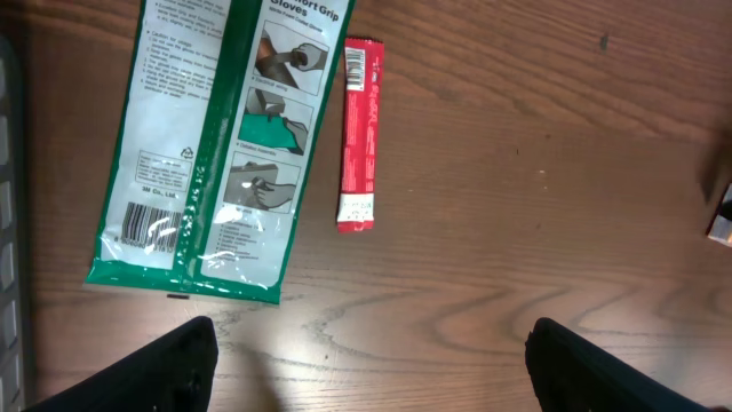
Self-check: in my camera frame, up or down to aim at the green package @ (232, 72)?
(A) down
(B) up
-> (B) up
tool tip to the red stick packet @ (364, 49), in tool frame
(A) left: 0.4 cm, up: 5.5 cm and forward: 24.7 cm
(B) left: 0.4 cm, down: 5.5 cm and forward: 24.7 cm
-> (A) left: 0.4 cm, up: 5.5 cm and forward: 24.7 cm
Please say if the barcode @ (151, 223) is on the left or right of the tool.
(A) right
(B) left
-> (B) left
How far apart sideways are the gripper tips and the green package @ (232, 72), and in what direction?
(A) right: 9.6 cm
(B) left: 9.6 cm
-> (B) left: 9.6 cm
